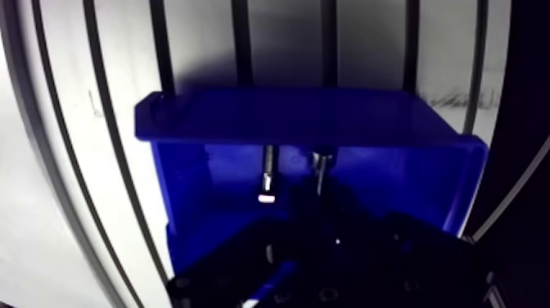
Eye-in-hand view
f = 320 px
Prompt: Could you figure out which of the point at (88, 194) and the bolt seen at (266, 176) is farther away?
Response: The point at (88, 194), by depth.

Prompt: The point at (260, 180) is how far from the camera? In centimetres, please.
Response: Looks like 21.1cm.

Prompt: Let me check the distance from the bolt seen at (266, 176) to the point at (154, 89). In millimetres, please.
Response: Close to 91mm.

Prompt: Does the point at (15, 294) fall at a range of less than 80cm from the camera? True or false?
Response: true

